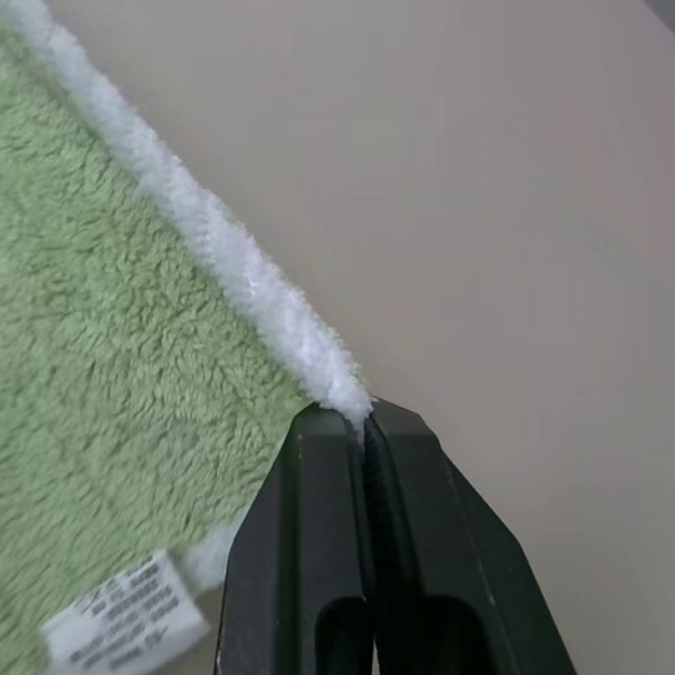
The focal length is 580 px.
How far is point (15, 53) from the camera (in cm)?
12.5
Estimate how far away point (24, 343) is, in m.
0.108
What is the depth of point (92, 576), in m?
0.097
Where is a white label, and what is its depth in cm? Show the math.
Location: (123, 609)
Edge pixels: (55, 671), (189, 590)
Size in pixels = sqrt((189 - 55)^2 + (671 - 590)^2) = 157 px
Real size: about 2.5 cm
Depth = focal length * real size / size in pixels = 580 * 2.5 / 157 = 9.2 cm
